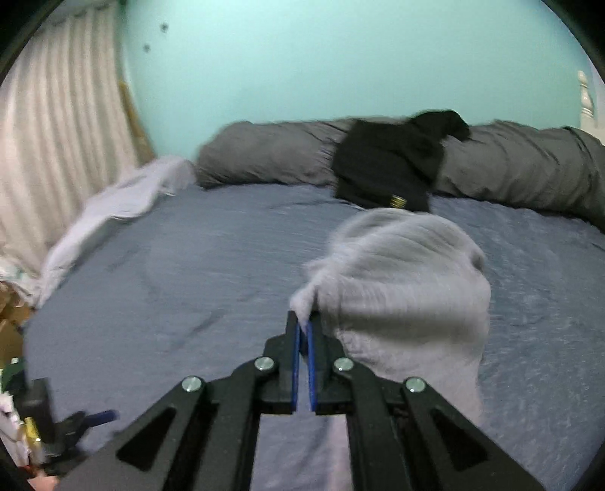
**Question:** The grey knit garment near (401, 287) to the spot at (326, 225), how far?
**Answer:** The estimated distance from the spot at (326, 225) to the grey knit garment near (401, 287) is 16.3 inches.

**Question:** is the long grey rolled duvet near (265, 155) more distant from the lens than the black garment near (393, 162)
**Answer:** yes

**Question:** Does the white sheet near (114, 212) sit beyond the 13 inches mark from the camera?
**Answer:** yes

